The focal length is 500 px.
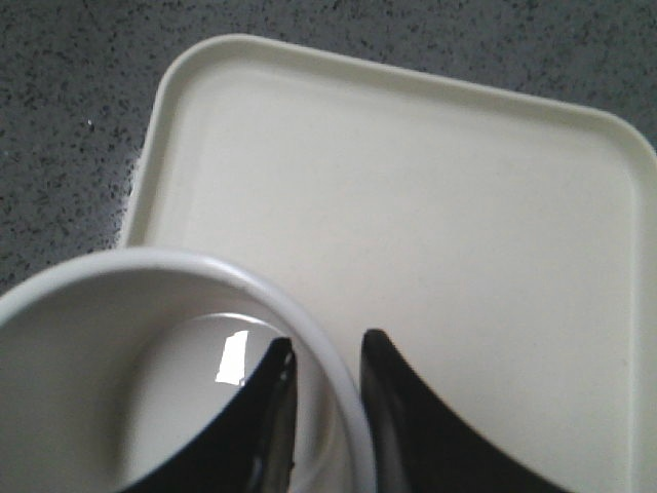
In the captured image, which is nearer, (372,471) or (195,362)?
(372,471)

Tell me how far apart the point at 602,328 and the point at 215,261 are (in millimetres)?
182

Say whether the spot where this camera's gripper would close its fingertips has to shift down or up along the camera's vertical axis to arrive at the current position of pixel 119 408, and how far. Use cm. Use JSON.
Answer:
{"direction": "down", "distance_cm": 2.4}

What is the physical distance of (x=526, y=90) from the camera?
0.797 ft

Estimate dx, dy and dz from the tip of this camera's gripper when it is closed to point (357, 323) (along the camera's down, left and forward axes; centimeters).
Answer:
(0.4, -1.0, 9.0)

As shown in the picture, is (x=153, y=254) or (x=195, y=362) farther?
(x=195, y=362)

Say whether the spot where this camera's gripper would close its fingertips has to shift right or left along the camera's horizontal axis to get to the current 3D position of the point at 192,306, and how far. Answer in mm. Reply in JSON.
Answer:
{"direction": "left", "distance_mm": 46}

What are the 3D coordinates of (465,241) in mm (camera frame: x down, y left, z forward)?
(3, -61, 220)

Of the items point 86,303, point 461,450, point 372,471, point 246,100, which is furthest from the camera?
point 246,100

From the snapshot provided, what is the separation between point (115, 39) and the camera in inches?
8.70

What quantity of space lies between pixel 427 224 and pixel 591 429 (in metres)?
0.11

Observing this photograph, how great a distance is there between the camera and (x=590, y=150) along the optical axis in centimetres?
23.6

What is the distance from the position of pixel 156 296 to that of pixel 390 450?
86 millimetres

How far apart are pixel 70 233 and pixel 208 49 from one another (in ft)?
0.31

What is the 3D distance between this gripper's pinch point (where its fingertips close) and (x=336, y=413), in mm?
39

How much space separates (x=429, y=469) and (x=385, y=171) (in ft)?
0.56

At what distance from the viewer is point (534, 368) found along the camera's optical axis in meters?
0.21

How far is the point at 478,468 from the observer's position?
64mm

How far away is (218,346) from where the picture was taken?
17.9 cm

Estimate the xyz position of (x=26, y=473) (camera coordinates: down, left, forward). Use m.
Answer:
(0.058, 0.073, 0.124)

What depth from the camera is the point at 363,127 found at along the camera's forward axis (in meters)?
0.23

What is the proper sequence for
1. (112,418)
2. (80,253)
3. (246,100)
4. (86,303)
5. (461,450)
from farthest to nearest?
(246,100)
(80,253)
(112,418)
(86,303)
(461,450)

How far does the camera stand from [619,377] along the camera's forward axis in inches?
8.47

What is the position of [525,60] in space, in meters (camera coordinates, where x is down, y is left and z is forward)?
(-0.084, -0.096, 0.246)

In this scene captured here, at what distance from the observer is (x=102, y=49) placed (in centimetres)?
21.9

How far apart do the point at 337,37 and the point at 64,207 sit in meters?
0.14

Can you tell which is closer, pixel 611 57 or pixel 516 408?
pixel 516 408
